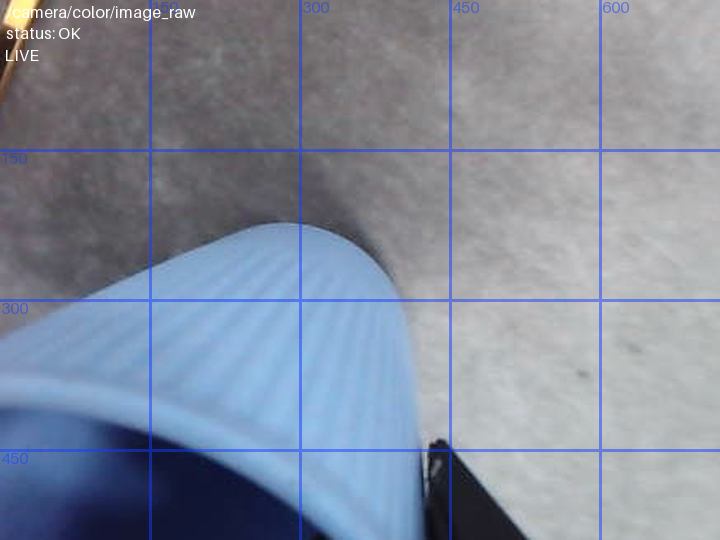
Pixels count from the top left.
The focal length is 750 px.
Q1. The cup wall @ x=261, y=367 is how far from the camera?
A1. 8.4 cm

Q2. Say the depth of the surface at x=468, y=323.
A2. 18.6 cm

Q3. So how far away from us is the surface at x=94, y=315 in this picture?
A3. 9.2 cm

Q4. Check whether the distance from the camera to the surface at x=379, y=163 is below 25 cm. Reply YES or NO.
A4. YES

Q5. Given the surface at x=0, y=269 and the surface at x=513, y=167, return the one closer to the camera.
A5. The surface at x=513, y=167

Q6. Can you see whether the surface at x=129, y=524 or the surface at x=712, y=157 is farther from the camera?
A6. The surface at x=712, y=157

